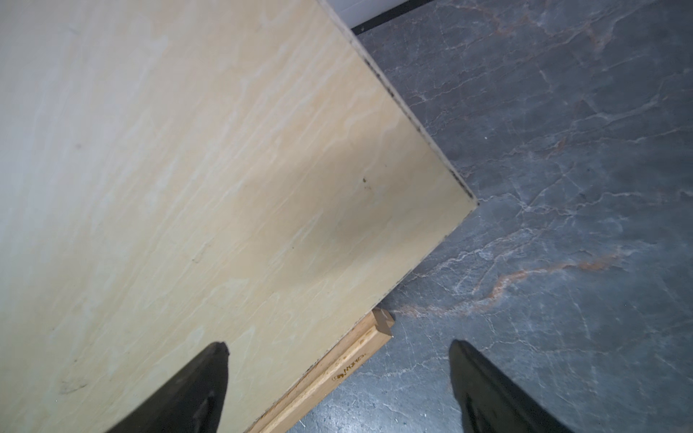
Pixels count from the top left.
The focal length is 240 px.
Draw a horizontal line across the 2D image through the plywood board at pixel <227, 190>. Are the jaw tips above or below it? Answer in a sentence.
The jaw tips appear below the plywood board at pixel <227, 190> in the 2D image.
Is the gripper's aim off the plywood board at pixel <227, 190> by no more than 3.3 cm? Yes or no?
No
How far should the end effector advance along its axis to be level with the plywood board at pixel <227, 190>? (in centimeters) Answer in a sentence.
The fingertips would come level with the plywood board at pixel <227, 190> after a forward move of 4.8 cm.
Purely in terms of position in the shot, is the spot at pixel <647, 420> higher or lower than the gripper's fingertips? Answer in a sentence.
The spot at pixel <647, 420> is lower in the shot.
